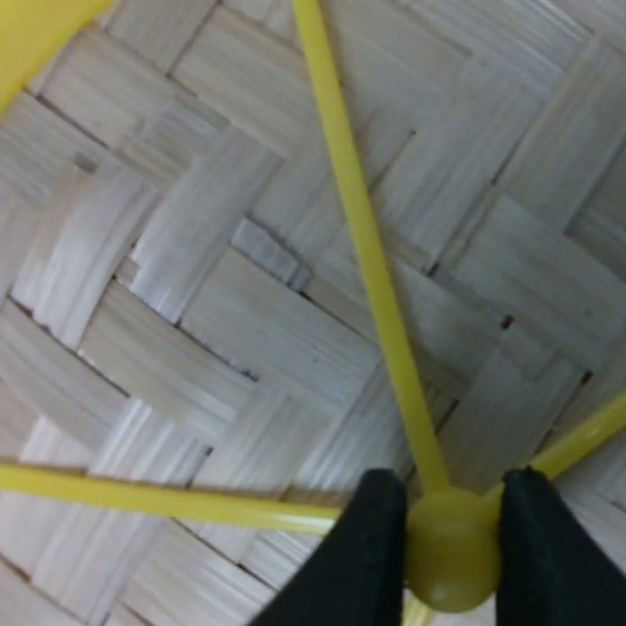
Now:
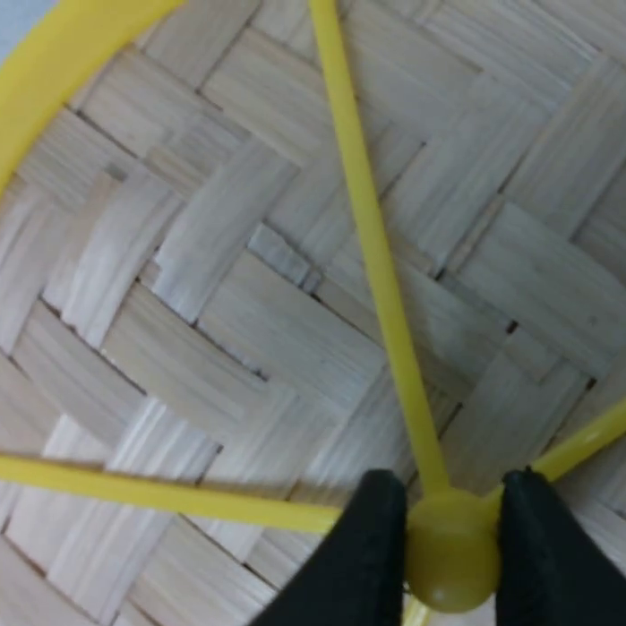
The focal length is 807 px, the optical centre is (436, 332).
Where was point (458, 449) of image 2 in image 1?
moved
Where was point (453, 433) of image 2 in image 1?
moved
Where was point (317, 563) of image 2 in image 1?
on the gripper
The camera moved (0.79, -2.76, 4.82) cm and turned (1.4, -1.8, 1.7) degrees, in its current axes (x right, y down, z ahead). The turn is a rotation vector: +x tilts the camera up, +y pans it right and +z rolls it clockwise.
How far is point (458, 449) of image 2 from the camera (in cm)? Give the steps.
Same point in image 1: it moved, so can't triangulate
Depth by eye ≈ 13.6 cm
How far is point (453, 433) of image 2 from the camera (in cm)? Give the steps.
Same point in image 1: it moved, so can't triangulate
Depth by eye ≈ 13.7 cm
